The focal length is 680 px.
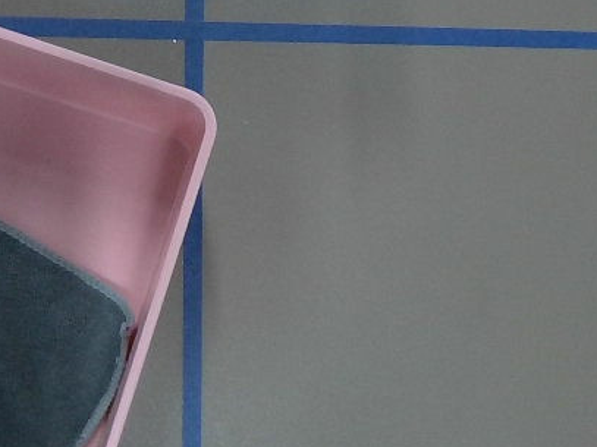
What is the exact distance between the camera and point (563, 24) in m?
0.39

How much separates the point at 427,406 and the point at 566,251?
118 mm

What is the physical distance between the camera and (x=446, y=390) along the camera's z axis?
38.5 centimetres

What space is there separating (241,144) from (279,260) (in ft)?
0.22

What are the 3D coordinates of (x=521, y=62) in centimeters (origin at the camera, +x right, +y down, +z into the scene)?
(12.6, -9.2, 38.5)

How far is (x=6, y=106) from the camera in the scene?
13.56 inches

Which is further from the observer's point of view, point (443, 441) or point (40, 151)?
point (443, 441)

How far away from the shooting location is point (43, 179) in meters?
0.35

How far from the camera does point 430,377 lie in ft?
1.26

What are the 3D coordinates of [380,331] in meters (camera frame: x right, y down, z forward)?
(0.045, 0.060, 0.379)

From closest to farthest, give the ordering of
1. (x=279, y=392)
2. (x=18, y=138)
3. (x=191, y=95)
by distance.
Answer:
(x=191, y=95)
(x=18, y=138)
(x=279, y=392)

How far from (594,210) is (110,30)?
0.29 m

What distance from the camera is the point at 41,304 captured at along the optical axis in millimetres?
347

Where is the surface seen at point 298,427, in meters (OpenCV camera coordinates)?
(0.000, 0.111, 0.374)

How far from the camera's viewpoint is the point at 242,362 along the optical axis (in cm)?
36.9

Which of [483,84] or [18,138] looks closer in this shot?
[18,138]

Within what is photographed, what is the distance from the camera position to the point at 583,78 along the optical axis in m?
0.39

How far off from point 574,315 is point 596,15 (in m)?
0.17

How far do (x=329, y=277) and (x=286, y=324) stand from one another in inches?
1.36

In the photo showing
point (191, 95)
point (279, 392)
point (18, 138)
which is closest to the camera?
point (191, 95)

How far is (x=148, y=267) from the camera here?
1.171 ft

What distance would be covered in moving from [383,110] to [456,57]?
5.2 centimetres

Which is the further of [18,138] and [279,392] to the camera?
[279,392]
